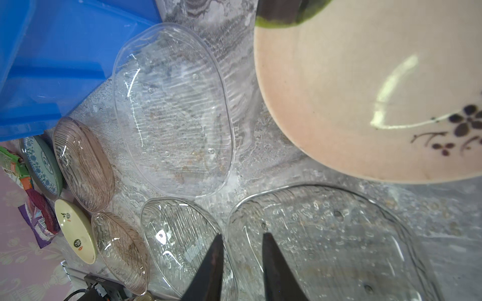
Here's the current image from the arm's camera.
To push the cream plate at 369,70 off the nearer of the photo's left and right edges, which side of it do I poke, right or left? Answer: Left
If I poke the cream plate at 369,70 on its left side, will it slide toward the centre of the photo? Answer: No
